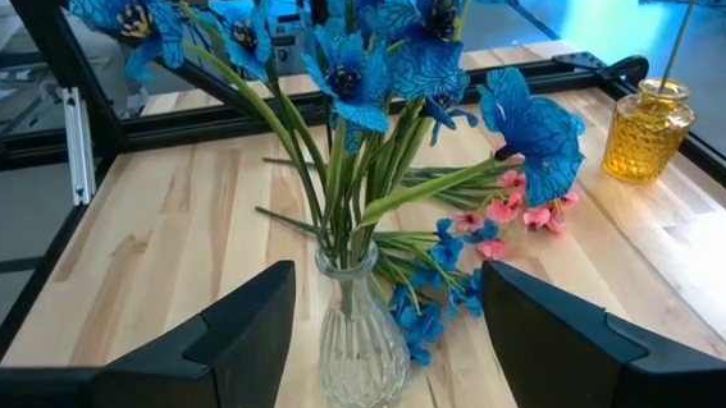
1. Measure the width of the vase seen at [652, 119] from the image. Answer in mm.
71 millimeters
